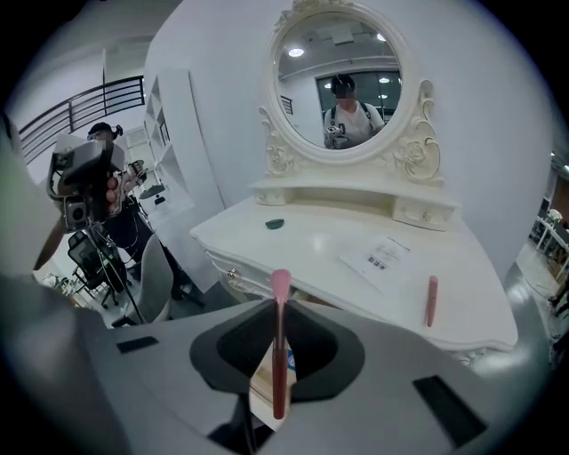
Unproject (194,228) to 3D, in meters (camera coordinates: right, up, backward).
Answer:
(-0.380, 0.023, -0.526)

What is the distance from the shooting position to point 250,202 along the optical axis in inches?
26.45

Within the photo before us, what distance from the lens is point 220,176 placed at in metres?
0.966

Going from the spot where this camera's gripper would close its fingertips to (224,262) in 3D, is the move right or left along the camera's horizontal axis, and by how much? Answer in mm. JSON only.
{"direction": "left", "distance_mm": 177}

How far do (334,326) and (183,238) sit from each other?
1.166 metres

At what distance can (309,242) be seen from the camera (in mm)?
315

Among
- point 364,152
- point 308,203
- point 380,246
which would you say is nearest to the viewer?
point 380,246

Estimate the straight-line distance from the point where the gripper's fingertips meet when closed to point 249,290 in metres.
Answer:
0.381

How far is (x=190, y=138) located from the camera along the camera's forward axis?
76.8 cm

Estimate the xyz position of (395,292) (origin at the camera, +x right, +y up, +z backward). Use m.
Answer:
(0.178, -0.092, -0.165)

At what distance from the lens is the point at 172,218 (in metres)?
0.817

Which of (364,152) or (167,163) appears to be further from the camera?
(167,163)

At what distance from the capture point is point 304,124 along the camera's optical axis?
1.447 feet

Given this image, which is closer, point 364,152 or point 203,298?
point 364,152

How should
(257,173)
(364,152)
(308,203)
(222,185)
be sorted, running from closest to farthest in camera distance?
(364,152) → (308,203) → (257,173) → (222,185)

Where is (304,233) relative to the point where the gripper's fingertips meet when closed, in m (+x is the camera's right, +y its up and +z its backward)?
(0.067, 0.055, -0.245)

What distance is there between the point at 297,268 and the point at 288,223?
0.617ft

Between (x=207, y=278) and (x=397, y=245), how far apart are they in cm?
137.4

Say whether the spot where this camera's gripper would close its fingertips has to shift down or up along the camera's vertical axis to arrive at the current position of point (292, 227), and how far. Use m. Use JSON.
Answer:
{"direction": "up", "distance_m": 0.070}

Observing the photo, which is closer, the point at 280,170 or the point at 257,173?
the point at 280,170

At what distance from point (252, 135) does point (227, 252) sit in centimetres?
62.1

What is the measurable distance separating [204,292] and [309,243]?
1266mm

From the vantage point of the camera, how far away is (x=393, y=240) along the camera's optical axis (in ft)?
0.854

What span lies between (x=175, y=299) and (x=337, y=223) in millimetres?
1530

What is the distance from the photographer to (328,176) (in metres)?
0.473

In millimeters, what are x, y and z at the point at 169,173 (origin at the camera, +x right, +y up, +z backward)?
(-1210, 651, -1130)

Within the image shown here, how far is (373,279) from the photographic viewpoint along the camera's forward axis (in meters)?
0.195
